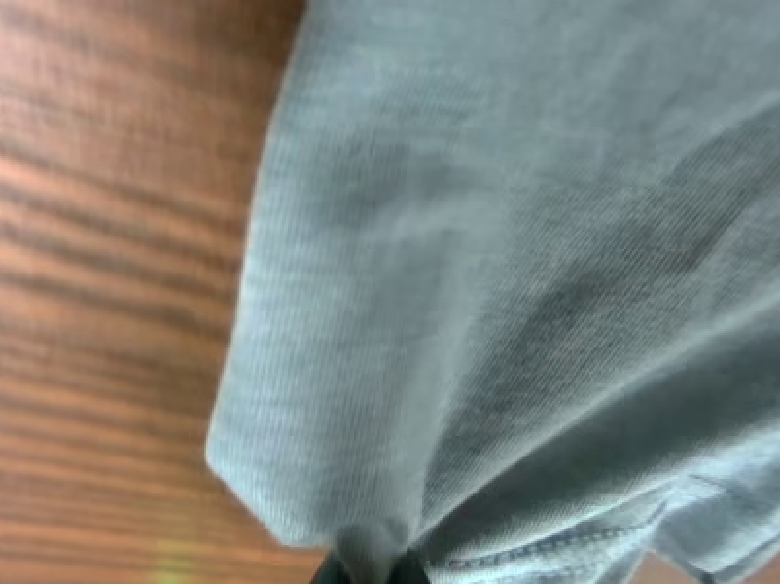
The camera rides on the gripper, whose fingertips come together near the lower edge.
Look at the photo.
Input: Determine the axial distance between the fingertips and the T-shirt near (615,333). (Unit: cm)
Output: 1.0
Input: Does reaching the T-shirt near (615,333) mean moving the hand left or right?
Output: right
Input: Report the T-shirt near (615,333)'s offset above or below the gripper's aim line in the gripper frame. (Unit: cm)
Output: up 3.6
